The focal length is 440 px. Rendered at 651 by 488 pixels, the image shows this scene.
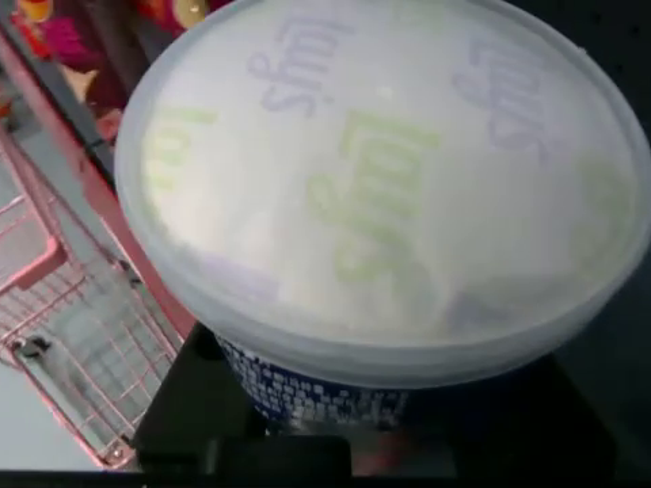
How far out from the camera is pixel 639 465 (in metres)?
0.232

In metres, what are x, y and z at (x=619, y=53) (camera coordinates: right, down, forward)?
(0.193, -0.126, 0.297)

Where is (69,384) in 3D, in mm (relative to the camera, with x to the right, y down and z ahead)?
(-703, 387, 1197)

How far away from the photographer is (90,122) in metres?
0.439

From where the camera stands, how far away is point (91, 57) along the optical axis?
0.302 meters

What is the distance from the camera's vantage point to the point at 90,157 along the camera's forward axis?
16.10 inches

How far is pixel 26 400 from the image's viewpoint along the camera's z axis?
1.181m

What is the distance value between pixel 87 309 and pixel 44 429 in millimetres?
346

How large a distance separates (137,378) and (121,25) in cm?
108.6

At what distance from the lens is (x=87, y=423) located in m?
1.124

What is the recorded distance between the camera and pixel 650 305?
11.05 inches

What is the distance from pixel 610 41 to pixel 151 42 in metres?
0.479

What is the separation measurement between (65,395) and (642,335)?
1.326 m

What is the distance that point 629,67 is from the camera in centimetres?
29.6

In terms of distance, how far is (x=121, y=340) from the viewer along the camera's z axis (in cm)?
125.9

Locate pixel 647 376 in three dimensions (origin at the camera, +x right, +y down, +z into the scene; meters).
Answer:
(0.182, 0.075, 0.256)

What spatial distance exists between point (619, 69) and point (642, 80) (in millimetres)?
16
